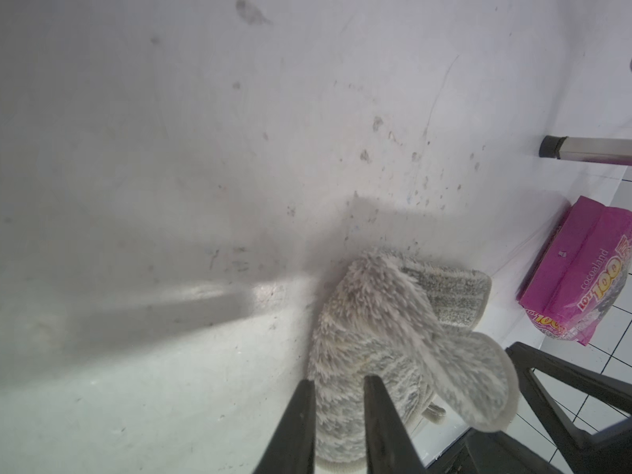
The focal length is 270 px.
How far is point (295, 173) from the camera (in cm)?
9.4
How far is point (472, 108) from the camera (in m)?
0.136
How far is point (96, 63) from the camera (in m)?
0.058
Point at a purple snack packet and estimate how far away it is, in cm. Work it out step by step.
Location: (571, 292)
Edges: (547, 249), (620, 291)
Apparent size = √((620 − 547)² + (291 − 249)²) = 84 px
Real size ≈ 8.9 cm
Depth = focal length × real size / apparent size = 270 × 8.9 / 84 = 28.6 cm
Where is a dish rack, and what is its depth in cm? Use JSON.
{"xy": [624, 152], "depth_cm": 17.1}
